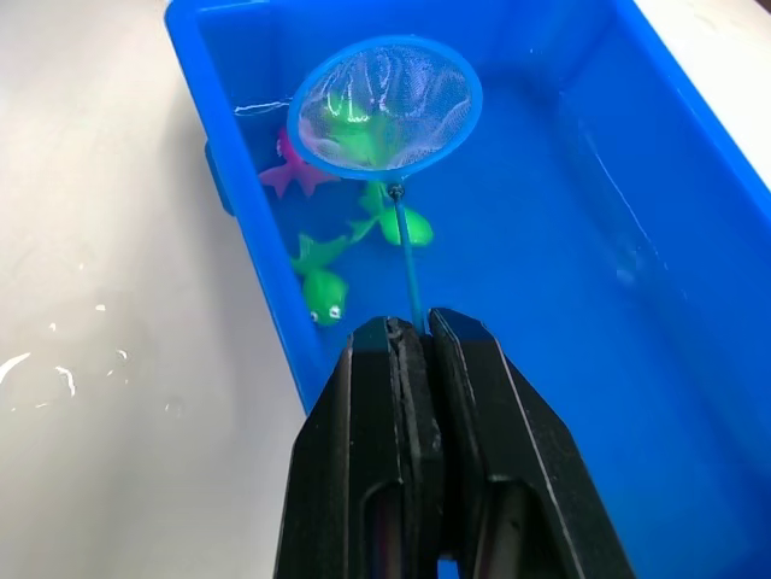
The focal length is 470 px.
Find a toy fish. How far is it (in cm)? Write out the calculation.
Location: (323, 291)
Edge pixels: (325, 269), (325, 325)
Size in pixels = 325 - 269 = 56 px
True size: about 2.3 cm
Depth = focal length * true size / size in pixels = 470 * 2.3 / 56 = 19.3 cm
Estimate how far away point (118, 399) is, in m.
0.18
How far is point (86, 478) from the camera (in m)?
0.17
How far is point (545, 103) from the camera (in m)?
0.26
